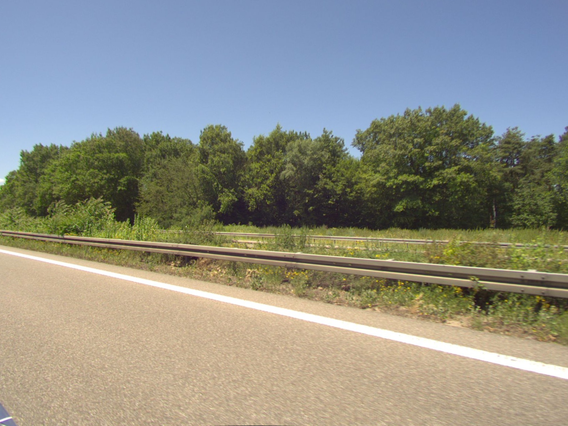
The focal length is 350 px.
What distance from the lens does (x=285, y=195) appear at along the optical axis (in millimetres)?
57489

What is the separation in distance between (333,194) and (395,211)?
996 cm

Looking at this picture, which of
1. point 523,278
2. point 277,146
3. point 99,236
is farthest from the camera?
point 277,146

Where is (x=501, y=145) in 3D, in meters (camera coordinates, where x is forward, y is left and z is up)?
(59.57, -34.58, 10.49)

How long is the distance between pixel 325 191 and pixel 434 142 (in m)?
17.0

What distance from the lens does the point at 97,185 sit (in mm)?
55803

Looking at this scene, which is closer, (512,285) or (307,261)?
(512,285)

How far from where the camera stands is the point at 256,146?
59.4 m

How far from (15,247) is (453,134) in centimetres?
5299

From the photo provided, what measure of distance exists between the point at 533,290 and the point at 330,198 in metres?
55.4

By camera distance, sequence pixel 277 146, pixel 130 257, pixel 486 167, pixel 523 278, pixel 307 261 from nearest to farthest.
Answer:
pixel 523 278 → pixel 307 261 → pixel 130 257 → pixel 486 167 → pixel 277 146

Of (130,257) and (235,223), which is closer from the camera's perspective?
(130,257)

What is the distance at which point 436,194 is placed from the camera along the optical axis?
5141cm

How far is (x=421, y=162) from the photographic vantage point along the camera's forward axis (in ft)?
165

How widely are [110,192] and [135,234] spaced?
5133 centimetres

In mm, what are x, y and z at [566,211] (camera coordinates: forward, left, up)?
(60589, -45207, 230)

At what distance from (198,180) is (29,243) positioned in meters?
43.4

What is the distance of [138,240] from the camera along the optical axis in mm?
11662

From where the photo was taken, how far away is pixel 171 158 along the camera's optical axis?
56.1 metres

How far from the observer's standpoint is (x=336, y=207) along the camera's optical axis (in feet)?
192

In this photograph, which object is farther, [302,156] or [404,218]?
[302,156]

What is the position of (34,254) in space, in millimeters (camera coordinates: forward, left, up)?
(13395, 9914, -1616)

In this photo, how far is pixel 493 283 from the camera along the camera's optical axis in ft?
17.1
